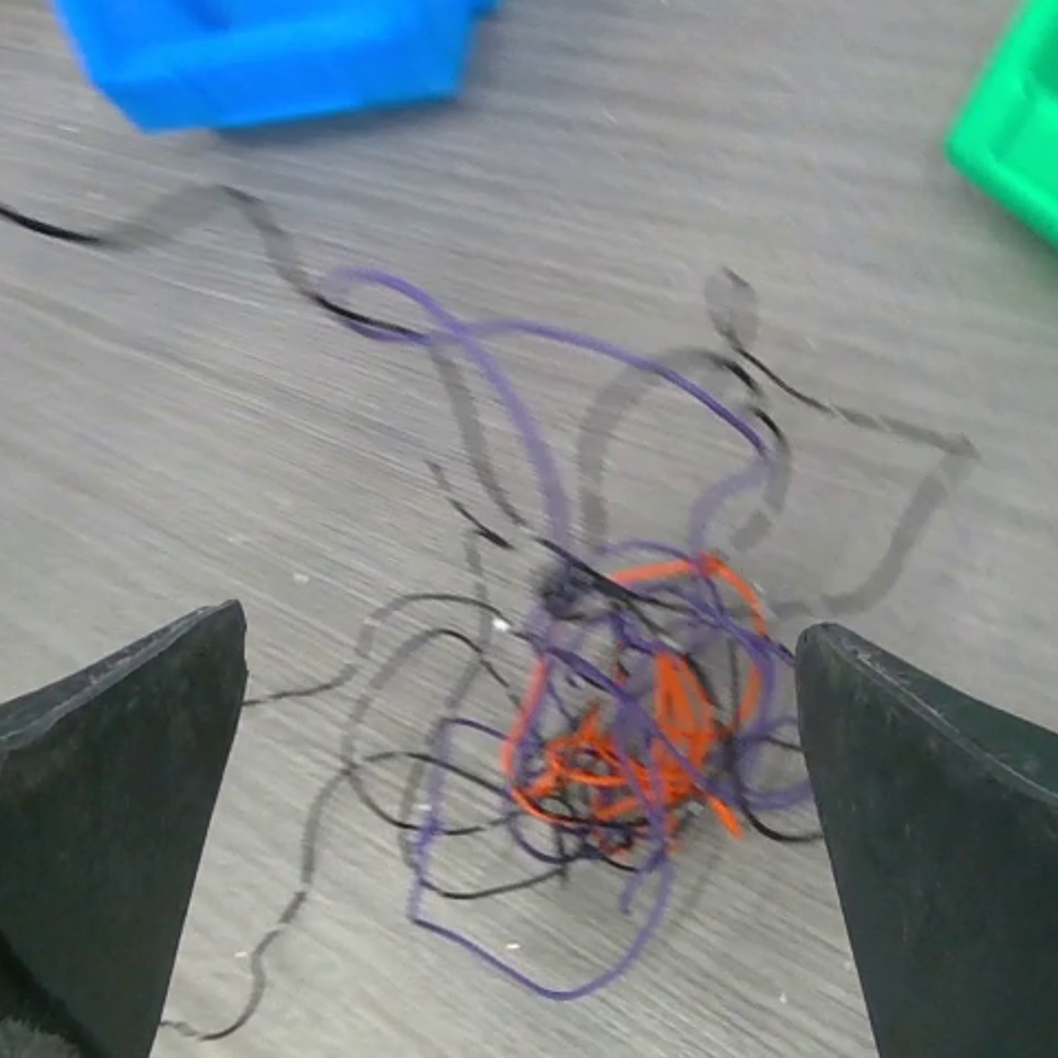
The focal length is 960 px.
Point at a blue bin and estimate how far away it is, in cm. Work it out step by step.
Pixel: (201, 65)
Opposite edges: (84, 66), (461, 66)
Span in the image = 461 - 84 = 377 px
True span ~ 15.3 cm
Depth = focal length * true span / span in the image = 960 * 15.3 / 377 = 39.0 cm
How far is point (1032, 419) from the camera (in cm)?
27.3
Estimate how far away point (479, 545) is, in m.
0.32
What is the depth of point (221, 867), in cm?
31.4
